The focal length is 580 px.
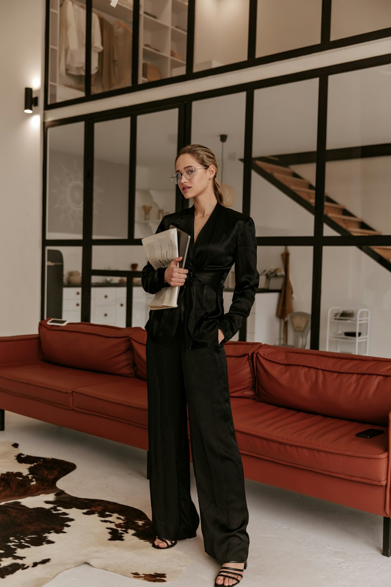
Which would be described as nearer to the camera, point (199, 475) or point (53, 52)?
point (199, 475)

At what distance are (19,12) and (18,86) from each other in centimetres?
75

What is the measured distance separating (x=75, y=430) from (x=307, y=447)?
182 cm

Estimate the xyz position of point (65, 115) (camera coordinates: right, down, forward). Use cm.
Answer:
(-128, -175, 572)

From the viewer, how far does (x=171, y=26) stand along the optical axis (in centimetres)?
483

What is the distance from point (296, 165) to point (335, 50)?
2.60 ft

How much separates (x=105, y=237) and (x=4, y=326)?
170 centimetres

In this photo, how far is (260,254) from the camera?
435 cm

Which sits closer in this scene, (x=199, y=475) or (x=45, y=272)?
(x=199, y=475)

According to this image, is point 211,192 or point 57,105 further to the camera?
point 57,105

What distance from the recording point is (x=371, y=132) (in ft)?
12.5

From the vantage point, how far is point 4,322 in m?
6.21

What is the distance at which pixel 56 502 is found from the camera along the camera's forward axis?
2.84 m

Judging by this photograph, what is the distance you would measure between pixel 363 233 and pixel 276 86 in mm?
1299

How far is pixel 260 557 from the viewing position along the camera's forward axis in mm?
2350

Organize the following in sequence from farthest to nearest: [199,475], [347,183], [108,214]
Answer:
[108,214] > [347,183] > [199,475]

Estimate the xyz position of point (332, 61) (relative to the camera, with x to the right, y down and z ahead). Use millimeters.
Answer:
(930, -1571, 3938)

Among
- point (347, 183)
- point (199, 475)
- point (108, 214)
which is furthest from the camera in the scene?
point (108, 214)

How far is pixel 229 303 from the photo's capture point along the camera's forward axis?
4641mm

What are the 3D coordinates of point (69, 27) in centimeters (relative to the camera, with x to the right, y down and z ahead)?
(-123, -259, 566)

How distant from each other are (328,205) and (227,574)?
2.59 metres

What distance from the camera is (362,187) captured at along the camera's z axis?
3.84 m

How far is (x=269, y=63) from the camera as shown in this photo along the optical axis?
427 cm
